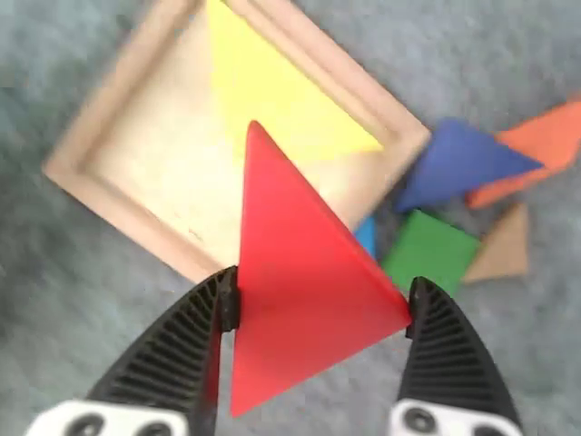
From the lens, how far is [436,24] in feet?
0.620

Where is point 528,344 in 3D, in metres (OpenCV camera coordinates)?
(0.129, 0.069, 0.218)

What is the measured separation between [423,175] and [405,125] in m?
0.025

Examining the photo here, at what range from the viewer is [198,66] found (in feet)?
0.603

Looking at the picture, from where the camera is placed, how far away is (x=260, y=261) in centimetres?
11.4

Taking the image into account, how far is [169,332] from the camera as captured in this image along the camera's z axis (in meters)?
0.094

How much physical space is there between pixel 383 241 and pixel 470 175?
0.050m

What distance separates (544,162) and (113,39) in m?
0.206

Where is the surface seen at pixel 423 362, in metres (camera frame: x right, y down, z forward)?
(0.030, 0.032, 0.089)

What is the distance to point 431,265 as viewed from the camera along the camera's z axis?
200mm

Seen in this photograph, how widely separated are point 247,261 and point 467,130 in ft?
0.434

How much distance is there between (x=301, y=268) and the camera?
0.375 ft

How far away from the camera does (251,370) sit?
0.132m

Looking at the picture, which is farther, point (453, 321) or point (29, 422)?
point (29, 422)

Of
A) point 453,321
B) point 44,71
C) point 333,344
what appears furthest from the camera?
point 44,71

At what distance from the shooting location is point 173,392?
81mm

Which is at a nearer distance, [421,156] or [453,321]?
[453,321]

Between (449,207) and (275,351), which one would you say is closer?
(275,351)

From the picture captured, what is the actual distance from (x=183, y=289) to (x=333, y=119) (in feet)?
0.363

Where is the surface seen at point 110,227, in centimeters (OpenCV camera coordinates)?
(-8.5, 0.7, 20.0)

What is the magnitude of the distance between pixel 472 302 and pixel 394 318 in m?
0.118

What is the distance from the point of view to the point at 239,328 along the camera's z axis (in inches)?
4.93

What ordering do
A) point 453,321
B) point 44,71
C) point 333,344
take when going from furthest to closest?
point 44,71 → point 333,344 → point 453,321
